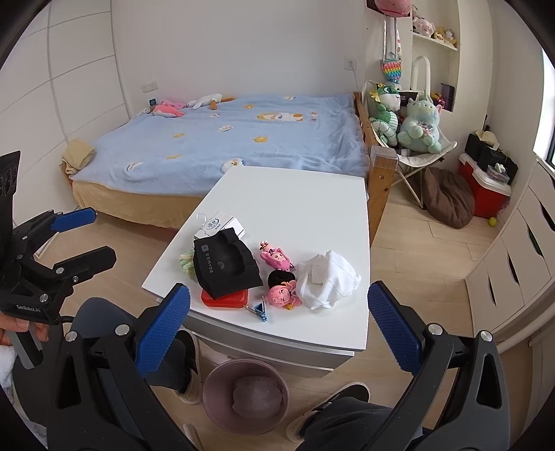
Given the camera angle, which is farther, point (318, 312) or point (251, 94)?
point (251, 94)

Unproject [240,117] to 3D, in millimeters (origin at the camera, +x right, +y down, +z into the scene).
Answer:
(-227, -659, 1180)

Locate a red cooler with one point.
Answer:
(482,191)

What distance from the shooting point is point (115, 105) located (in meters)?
1.53

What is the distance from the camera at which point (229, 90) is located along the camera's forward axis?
1.46 metres

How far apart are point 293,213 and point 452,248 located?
1.03 m

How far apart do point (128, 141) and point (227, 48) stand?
1.02m

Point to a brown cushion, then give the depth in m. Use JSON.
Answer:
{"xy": [447, 198], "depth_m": 0.996}

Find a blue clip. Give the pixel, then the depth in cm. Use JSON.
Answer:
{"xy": [258, 309], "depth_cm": 25.0}

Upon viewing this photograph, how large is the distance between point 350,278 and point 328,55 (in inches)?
59.70

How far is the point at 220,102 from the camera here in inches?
58.28

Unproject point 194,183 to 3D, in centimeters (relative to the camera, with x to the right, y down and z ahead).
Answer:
(-27.8, -13.8, 67.0)

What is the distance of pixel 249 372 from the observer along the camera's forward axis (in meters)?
0.50

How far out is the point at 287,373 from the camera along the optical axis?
0.57m

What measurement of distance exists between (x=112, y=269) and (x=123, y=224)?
0.38 metres

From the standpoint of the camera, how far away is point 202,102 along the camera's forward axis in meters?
1.48

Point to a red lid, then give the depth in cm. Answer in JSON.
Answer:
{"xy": [225, 298], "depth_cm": 25.9}

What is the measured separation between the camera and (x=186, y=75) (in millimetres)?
1413

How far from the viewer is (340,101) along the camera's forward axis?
120.8cm

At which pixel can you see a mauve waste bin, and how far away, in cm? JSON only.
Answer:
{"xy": [246, 396], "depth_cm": 48.8}

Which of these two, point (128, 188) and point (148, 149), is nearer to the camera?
point (128, 188)

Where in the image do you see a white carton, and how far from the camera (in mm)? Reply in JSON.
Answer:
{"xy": [219, 224], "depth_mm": 333}

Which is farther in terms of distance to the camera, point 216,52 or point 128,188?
point 216,52
